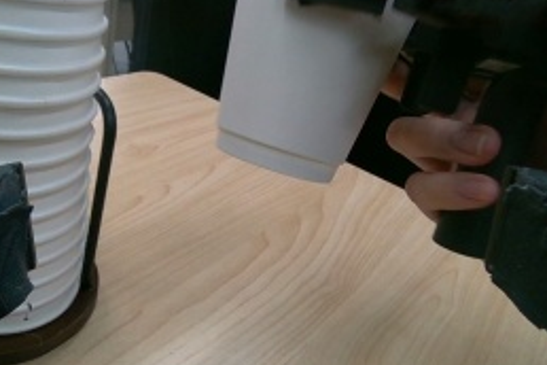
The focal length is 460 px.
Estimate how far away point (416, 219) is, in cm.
44.4
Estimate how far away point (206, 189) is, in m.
0.424
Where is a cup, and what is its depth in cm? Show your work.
Pixel: (312, 54)
Edge pixels: (233, 25), (398, 53)
Size in pixels = √((398 − 233)² + (53 − 25)²) = 167 px
Physical size ≈ 7.0 cm
Distance = focal length × physical size / size in pixels = 460 × 7.0 / 167 = 19.3 cm
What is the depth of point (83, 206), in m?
0.244
